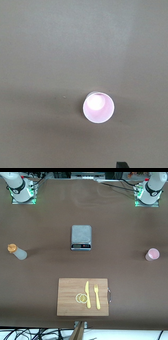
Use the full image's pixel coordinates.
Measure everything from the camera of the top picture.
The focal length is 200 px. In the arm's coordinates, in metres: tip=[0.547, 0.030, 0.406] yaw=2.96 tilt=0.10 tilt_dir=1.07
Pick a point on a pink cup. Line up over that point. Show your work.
Pink cup: at (99, 107)
Where the gripper would land: (71, 83)
Offset right in the picture: about 0.079 m
Offset up in the picture: about -0.071 m
Picture right, in the arm's axes = (cos(yaw), sin(yaw)) = (cos(2.96), sin(2.96)) = (-0.984, 0.181)
Picture up, in the arm's axes = (-sin(yaw), cos(yaw)) = (-0.181, -0.984)
Move = offset right * picture right + offset up * picture up = 0.079 * (-0.984, 0.181) + (-0.071) * (-0.181, -0.984) = (-0.065, 0.084) m
Goal = tip + move = (0.547, 0.030) + (-0.065, 0.084) = (0.482, 0.114) m
Distance to move = sqrt((-0.065)^2 + 0.084^2) = 0.106 m
Lined up to begin with (within 0.02 m)? 0.106 >= 0.02, so no
